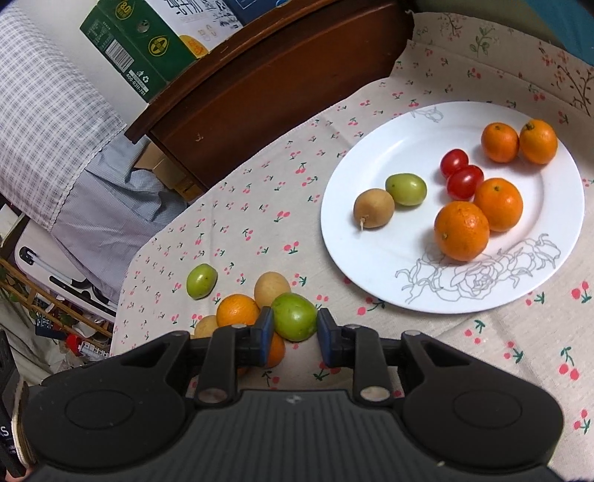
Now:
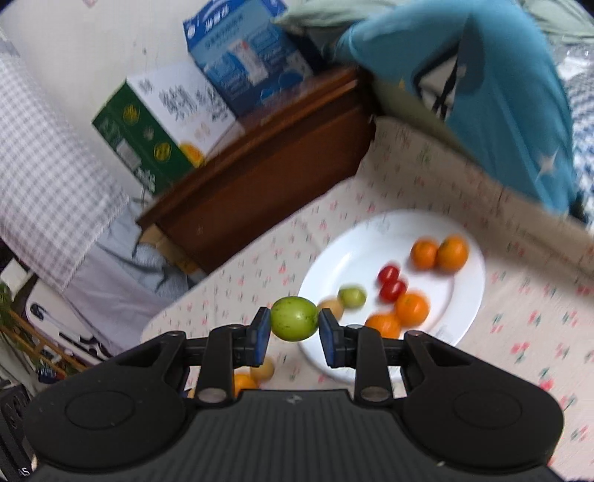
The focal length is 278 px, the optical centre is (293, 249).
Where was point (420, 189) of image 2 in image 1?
[475, 82]
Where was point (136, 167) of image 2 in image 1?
[127, 69]
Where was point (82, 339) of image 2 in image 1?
[74, 282]
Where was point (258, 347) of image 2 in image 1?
on the gripper
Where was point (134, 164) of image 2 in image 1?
[126, 65]
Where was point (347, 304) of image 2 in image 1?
[400, 198]
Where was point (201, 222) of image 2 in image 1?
[201, 128]
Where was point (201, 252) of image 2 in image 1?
[201, 166]
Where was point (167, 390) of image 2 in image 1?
on the gripper
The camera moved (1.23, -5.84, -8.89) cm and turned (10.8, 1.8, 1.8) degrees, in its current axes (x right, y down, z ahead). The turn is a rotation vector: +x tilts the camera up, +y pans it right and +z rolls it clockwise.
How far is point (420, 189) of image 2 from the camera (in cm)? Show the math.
Same point in image 1: (475, 82)
Lens distortion: too large to triangulate
Estimated depth ≈ 31.9 cm
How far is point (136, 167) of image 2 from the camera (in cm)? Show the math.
Same point in image 1: (127, 69)
Lens distortion: too large to triangulate
Estimated depth ≈ 41.5 cm
